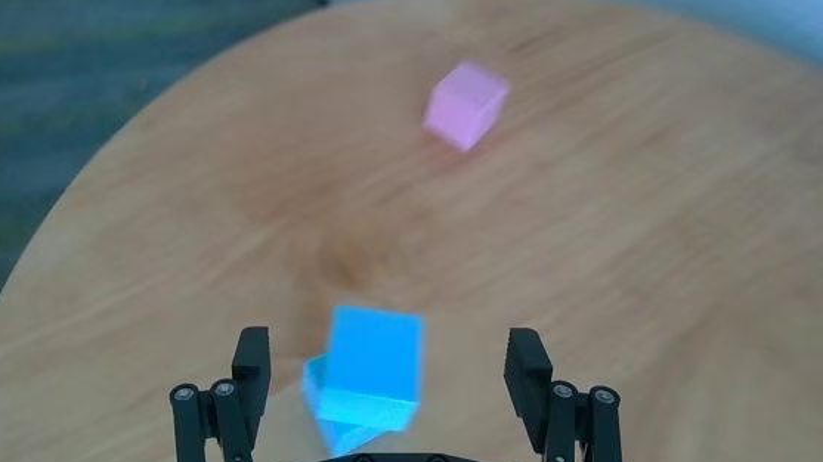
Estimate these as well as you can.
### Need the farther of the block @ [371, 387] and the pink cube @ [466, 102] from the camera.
The pink cube

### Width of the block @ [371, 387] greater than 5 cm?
No

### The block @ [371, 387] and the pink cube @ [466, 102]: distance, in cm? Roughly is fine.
About 18 cm

